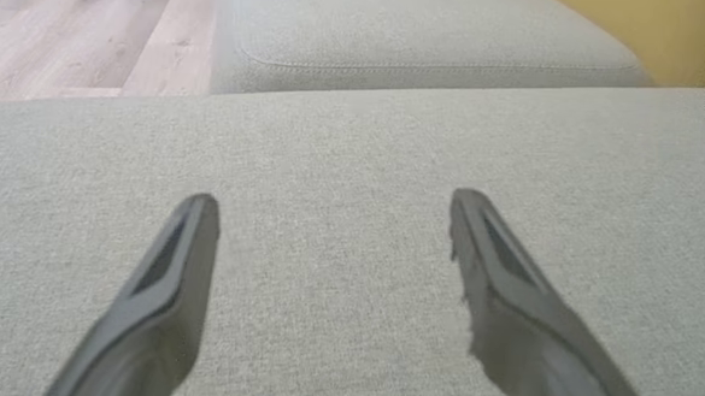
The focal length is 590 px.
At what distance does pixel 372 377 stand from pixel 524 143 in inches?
9.30

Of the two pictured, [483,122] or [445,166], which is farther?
[483,122]

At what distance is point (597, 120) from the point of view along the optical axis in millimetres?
469

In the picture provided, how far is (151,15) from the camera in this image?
1832mm

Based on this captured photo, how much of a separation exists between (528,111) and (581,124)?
4.4 centimetres

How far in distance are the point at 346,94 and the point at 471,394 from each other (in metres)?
0.318

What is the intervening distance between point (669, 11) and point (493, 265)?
838 mm

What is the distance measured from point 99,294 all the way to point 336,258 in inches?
4.57

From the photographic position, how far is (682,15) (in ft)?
2.476

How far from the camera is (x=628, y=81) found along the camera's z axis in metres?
0.761

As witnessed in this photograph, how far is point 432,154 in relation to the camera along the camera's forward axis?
40.0cm

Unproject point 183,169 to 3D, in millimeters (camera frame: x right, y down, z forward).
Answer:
(-108, -19, 373)

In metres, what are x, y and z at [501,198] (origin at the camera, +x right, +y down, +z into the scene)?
(0.090, 0.000, 0.359)

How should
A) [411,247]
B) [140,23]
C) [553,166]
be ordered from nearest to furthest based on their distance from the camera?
[411,247] < [553,166] < [140,23]

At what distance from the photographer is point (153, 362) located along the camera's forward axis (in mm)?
75

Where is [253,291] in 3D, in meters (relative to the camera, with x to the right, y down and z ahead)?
(-0.047, 0.045, 0.284)

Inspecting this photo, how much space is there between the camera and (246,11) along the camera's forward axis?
799 millimetres

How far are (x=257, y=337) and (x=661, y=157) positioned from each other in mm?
313

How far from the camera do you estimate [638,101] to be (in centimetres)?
52.5

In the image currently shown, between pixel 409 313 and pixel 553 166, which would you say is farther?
pixel 553 166

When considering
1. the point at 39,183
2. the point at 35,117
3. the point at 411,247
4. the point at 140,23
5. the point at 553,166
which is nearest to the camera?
the point at 411,247

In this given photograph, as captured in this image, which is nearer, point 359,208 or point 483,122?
point 359,208

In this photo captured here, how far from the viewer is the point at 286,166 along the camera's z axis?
380mm
